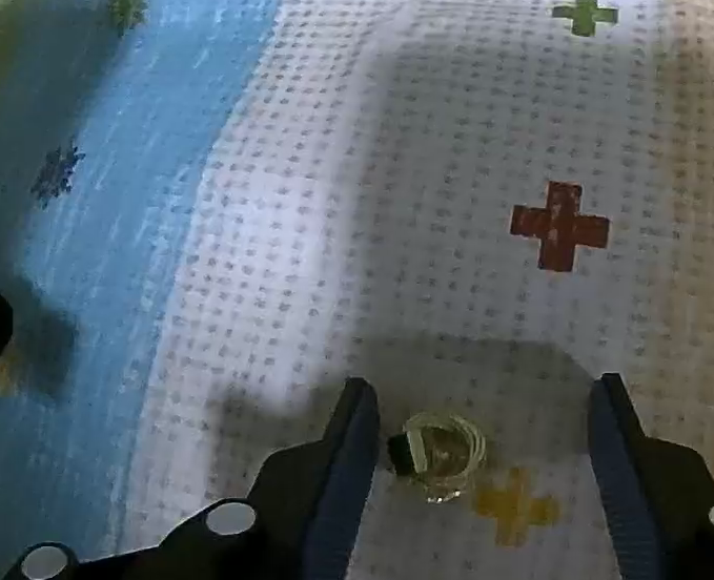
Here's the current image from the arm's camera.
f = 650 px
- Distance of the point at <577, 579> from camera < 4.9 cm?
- no
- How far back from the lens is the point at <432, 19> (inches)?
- 6.0 in
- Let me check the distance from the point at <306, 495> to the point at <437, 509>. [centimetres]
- 3.8 cm
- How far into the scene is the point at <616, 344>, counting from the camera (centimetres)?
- 11.7 cm
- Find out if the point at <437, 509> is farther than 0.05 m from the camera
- yes
